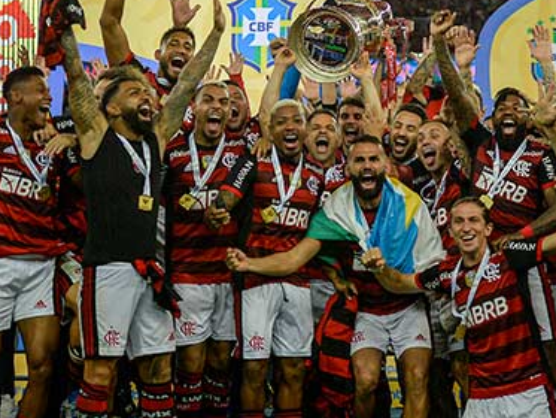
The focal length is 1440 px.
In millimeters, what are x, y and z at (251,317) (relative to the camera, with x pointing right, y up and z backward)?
(-152, -615, -8222)

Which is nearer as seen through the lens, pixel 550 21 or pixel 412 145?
pixel 412 145

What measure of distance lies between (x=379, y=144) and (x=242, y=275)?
1.09m

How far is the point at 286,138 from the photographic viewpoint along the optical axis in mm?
8409

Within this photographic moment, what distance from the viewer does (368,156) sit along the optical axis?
815 centimetres

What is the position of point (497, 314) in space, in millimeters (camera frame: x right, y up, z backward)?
(1188, -570, -7771)

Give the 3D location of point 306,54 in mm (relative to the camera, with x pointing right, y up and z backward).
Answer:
(186, 1017, -9442)

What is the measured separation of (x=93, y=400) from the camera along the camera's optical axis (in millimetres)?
7272

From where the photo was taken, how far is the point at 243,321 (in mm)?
8248

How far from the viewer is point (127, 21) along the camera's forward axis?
563 inches

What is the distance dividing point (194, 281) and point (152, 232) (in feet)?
2.63

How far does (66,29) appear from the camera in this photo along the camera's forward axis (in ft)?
23.7

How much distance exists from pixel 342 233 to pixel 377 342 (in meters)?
0.65

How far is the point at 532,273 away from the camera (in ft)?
26.8

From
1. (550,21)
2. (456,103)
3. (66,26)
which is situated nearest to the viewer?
(66,26)

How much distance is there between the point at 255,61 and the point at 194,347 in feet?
21.1

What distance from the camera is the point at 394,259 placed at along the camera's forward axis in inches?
322

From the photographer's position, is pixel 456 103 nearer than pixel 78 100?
No

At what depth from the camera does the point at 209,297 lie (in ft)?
26.6

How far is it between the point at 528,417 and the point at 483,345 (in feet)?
1.48

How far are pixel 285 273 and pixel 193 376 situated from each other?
0.77 metres

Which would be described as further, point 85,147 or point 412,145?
point 412,145

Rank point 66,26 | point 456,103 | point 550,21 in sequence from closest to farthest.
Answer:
point 66,26
point 456,103
point 550,21
